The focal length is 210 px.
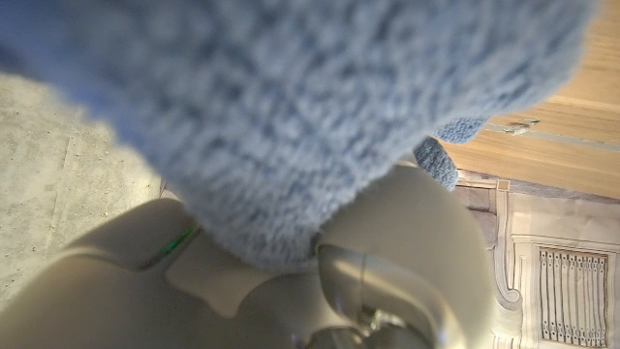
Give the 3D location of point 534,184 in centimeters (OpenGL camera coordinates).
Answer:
(53.0, -1.1, -49.8)

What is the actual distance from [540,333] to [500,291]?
10.8 cm

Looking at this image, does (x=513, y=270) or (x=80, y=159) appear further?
(x=513, y=270)

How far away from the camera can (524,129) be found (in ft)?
0.79

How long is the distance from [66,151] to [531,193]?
37.38 inches

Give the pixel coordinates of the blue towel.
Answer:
[320, 107]

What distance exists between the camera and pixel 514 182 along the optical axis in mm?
502

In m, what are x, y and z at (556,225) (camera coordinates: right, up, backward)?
(0.570, -0.096, -0.488)

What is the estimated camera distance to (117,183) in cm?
47.6

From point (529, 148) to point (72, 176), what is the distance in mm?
742

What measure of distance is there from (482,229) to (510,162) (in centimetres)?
18.2

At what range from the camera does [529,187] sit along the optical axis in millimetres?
499

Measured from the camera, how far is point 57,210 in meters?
0.38

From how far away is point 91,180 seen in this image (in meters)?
0.42

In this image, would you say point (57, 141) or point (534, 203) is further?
point (534, 203)

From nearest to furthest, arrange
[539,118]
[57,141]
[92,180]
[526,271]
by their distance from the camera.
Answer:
[539,118]
[57,141]
[92,180]
[526,271]

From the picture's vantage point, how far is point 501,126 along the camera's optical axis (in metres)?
0.25

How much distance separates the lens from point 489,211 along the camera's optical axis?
0.50 metres
